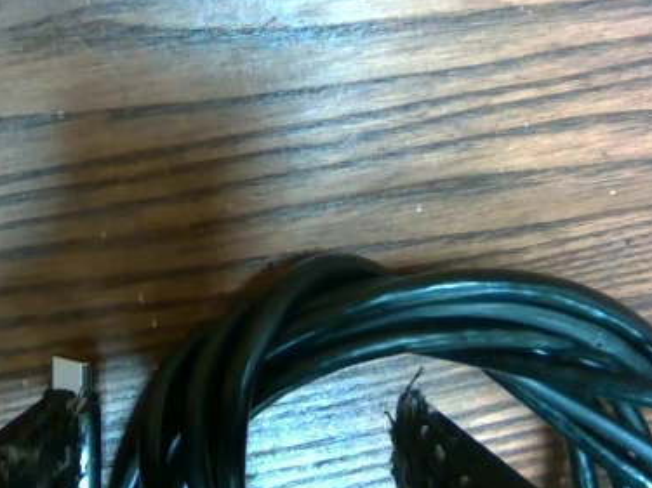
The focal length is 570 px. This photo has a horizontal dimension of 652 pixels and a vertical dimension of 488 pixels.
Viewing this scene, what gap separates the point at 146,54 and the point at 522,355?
84 mm

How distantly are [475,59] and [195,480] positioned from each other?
0.293 ft

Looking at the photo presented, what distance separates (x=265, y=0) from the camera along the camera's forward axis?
0.096m

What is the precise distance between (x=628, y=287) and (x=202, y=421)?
3.64 inches

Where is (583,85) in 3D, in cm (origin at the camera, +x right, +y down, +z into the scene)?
(4.9, -3.0, 11.5)

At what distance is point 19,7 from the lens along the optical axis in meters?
0.086

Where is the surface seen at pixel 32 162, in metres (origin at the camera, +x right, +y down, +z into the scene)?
(-0.051, -0.014, 0.092)

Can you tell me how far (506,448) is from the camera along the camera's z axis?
130 mm

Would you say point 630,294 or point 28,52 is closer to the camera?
point 28,52

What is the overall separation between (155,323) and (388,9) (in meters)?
0.072

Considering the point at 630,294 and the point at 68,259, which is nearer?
the point at 68,259

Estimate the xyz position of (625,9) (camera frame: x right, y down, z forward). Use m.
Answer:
(0.056, -0.044, 0.113)

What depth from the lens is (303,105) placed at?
102 millimetres

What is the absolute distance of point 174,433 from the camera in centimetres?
9.7

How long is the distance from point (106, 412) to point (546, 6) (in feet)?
0.371

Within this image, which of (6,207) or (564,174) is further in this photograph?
(564,174)

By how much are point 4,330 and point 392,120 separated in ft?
0.267

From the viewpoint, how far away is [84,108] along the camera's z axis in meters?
0.092

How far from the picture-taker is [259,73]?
0.324 feet

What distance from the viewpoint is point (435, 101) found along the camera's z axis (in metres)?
0.108

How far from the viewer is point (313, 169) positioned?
10.5cm
